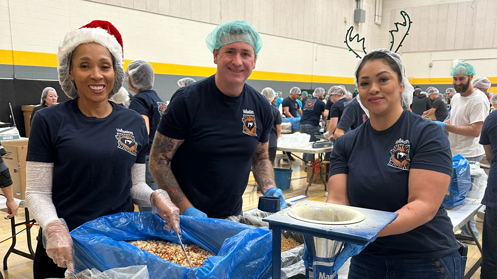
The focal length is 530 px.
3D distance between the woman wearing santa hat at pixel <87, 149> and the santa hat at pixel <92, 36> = 35 centimetres
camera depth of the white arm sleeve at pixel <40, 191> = 152 centimetres
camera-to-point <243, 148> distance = 187 centimetres
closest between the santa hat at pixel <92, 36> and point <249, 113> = The santa hat at pixel <92, 36>
